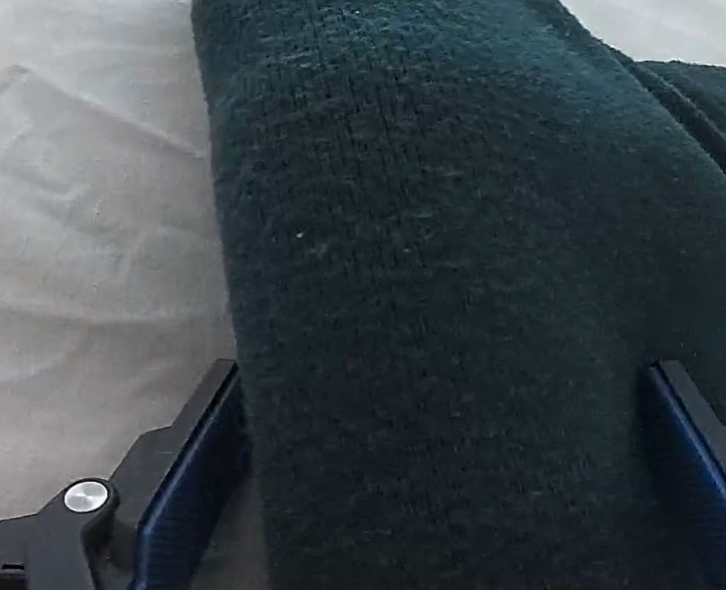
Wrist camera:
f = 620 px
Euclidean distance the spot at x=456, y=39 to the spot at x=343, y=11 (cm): 2.1
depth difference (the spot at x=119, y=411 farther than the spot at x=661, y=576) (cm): 2.7
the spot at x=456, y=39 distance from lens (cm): 10.2
